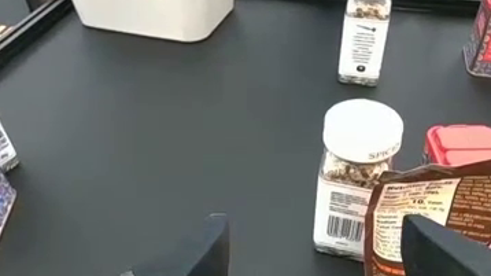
[INFO] distance camera to the brown packet near 472,203: 0.24 m.
[INFO] L/R of the white-lidded jar near 358,177 w.r.t. gripper: Right.
[INFO] depth of the white-lidded jar near 358,177: 0.26 m.
[INFO] the brown packet near 472,203 horizontal side vs hand: Right.
